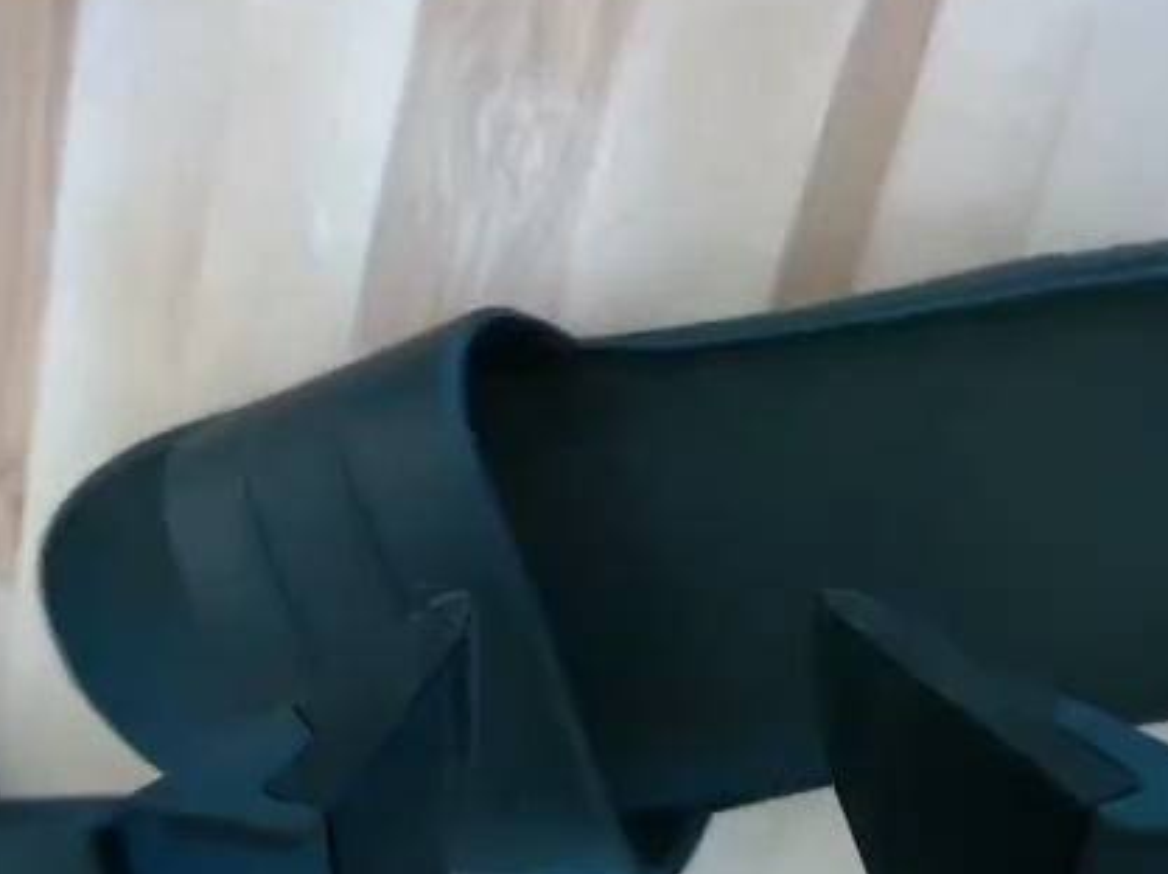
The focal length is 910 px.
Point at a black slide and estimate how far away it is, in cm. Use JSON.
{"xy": [1099, 449], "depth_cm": 15.5}
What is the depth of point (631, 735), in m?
0.190
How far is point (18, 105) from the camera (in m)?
0.227
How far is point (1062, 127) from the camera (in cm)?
16.8
